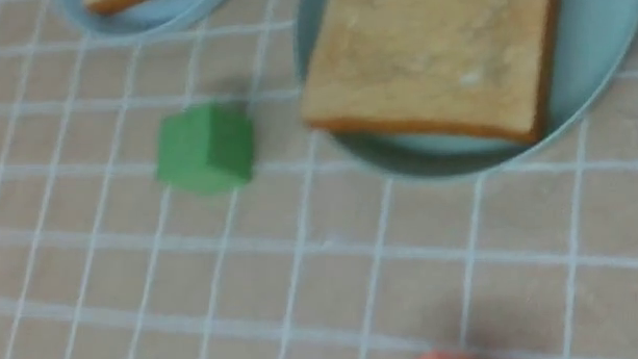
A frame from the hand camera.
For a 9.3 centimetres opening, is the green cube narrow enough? yep
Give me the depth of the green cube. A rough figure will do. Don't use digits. forty-seven centimetres
